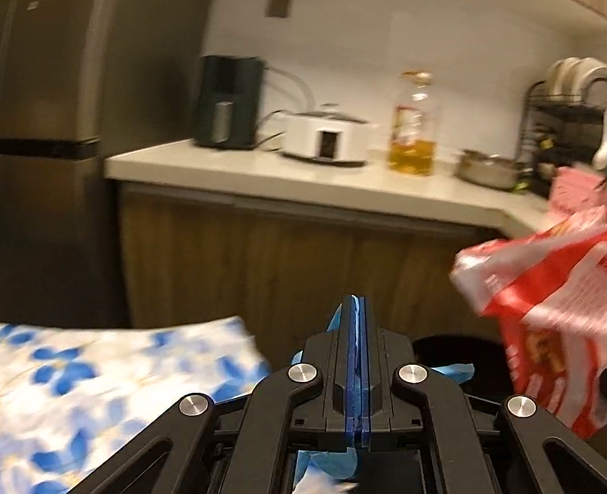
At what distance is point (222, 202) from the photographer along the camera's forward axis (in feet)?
2.596

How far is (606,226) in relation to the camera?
9.7 centimetres

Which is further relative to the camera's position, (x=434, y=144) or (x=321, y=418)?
(x=434, y=144)

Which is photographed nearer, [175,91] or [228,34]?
[175,91]

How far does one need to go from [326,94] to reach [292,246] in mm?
668

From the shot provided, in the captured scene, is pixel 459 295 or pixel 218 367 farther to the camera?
pixel 459 295

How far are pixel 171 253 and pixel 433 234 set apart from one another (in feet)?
2.142

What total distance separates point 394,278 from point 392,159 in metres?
0.438

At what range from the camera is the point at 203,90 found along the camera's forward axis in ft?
3.221

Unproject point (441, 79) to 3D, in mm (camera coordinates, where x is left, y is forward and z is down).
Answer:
(-504, 1128, -632)

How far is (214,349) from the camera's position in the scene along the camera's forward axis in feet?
1.459

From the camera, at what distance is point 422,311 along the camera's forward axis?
859 mm

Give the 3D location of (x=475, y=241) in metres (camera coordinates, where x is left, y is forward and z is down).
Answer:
(-0.418, 0.779, -0.009)

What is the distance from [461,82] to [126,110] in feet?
3.802

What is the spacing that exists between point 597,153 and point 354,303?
1175 mm

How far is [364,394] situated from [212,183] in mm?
743

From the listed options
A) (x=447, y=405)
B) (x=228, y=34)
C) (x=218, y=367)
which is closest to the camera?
(x=447, y=405)

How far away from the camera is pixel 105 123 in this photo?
71.0cm

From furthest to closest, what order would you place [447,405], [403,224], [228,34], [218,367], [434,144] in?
[228,34] → [434,144] → [403,224] → [218,367] → [447,405]

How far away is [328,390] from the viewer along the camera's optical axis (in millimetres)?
82

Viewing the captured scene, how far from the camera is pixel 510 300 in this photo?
12.1cm

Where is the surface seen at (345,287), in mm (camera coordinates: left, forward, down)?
(-102, 844, 98)

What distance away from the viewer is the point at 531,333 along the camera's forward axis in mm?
175
